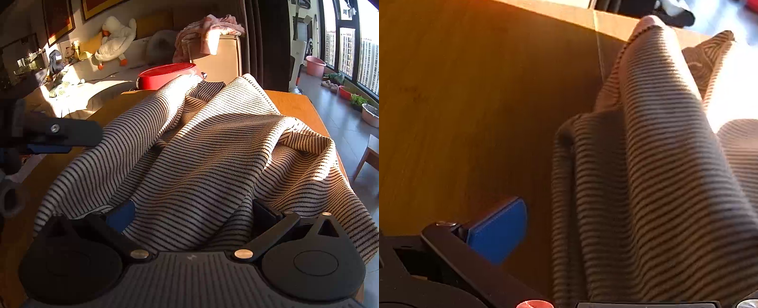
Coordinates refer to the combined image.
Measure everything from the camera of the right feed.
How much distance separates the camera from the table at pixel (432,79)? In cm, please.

30.2 cm.

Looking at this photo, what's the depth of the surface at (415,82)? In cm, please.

29.5 cm.

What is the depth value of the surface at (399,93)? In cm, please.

28.3 cm.

